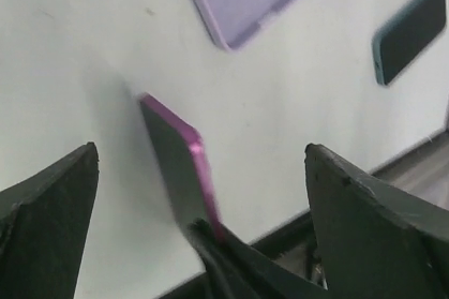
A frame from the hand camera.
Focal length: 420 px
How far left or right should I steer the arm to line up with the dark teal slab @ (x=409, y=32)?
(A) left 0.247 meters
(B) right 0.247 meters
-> B
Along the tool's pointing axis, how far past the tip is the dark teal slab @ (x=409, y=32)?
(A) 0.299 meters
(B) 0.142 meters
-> A
